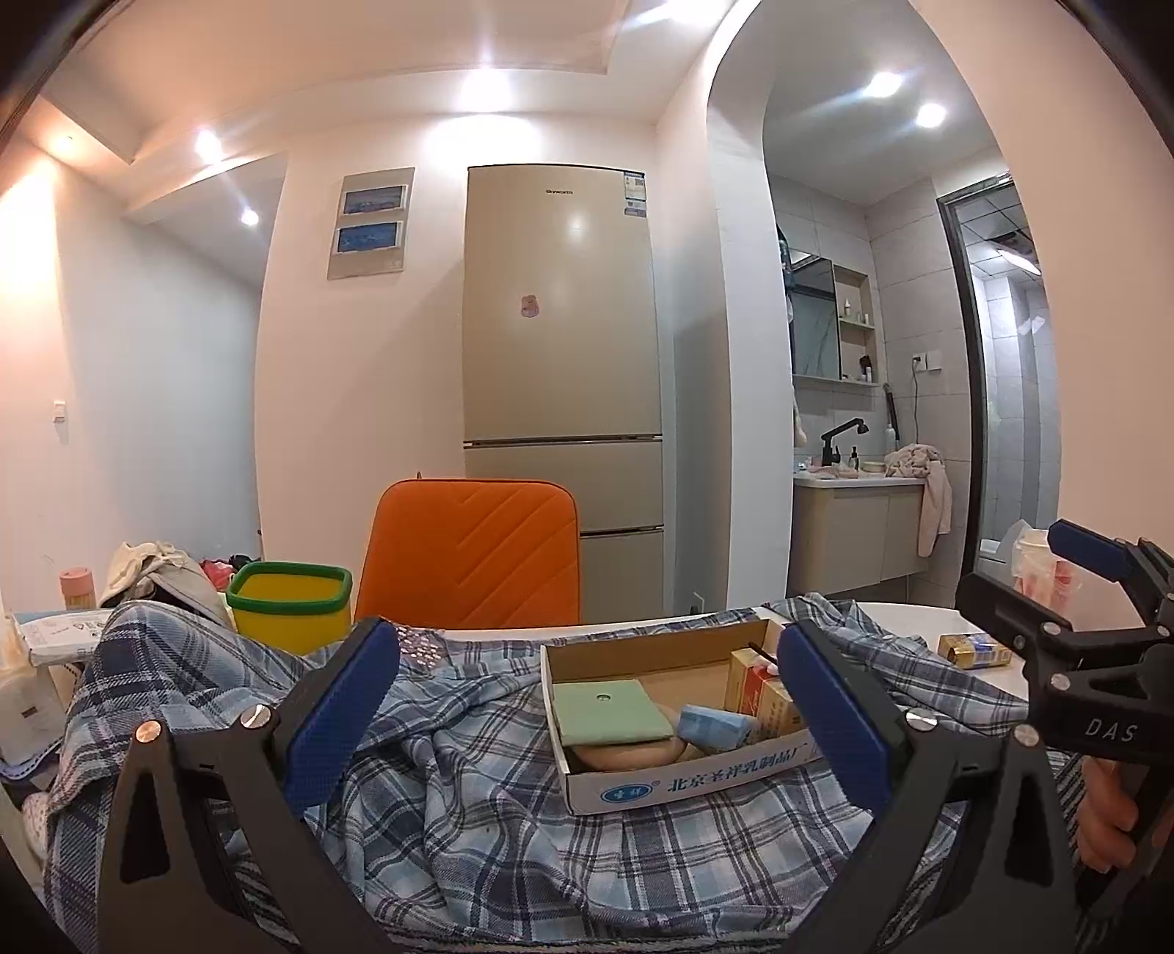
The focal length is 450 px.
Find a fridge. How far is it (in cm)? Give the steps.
Position in the image: (560, 362)
Endpoints: (464, 395), (659, 391)
Apparent span = √((659 − 464)² + (395 − 391)²) = 195 px
Real span ≈ 51.4 cm
Distance = focal length × real span / apparent span = 450 × 51.4 / 195 = 118.6 cm
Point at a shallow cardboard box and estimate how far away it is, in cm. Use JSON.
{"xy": [682, 667], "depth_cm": 42.1}
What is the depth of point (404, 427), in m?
1.550
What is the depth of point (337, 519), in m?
1.536
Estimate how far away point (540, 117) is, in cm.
148.6
